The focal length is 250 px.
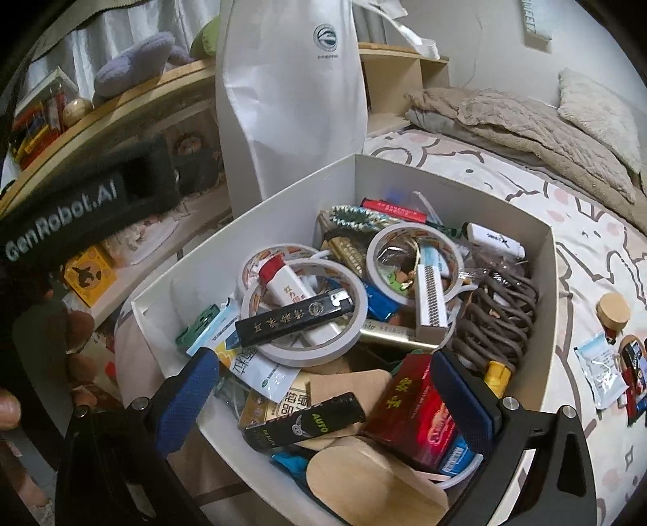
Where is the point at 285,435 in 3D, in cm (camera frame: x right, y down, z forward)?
(-2.3, 9.2, 12.4)

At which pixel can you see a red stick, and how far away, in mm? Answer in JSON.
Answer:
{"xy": [394, 209], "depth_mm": 273}

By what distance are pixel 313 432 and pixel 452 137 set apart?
833 mm

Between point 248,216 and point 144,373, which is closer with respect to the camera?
point 248,216

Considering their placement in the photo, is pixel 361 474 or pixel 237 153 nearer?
pixel 361 474

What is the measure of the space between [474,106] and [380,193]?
61.4 centimetres

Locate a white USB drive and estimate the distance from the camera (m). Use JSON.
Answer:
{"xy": [495, 240], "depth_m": 0.202}

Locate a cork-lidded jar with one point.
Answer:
(615, 314)

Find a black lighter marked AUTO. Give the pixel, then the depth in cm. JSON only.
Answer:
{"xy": [307, 421], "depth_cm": 12.1}

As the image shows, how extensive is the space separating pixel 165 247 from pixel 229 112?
0.922ft

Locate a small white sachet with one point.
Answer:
(601, 370)

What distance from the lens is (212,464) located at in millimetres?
169

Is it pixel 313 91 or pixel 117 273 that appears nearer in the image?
pixel 313 91

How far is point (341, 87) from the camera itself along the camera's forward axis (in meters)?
0.281

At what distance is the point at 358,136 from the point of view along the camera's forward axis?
15.66 inches

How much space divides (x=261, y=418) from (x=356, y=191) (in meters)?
0.298

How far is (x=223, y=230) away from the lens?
199 millimetres

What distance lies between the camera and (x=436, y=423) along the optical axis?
10.8cm

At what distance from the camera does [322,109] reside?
275mm

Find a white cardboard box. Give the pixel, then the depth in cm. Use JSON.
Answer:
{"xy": [283, 206], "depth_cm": 24.3}

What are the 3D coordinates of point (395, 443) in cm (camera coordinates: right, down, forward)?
(3.6, 8.5, 10.5)

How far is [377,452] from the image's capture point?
105mm

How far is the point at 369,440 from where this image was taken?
11.8 cm
